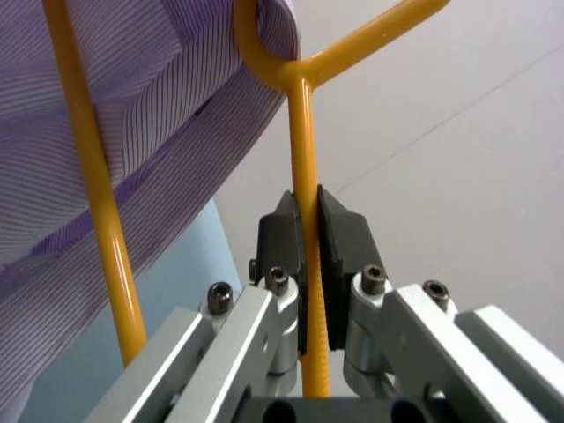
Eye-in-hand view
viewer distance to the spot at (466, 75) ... 0.600 m
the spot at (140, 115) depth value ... 0.140 m
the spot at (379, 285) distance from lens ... 0.088 m
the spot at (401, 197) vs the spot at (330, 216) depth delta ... 0.487 m
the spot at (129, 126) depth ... 0.139 m
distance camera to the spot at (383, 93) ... 0.636 m
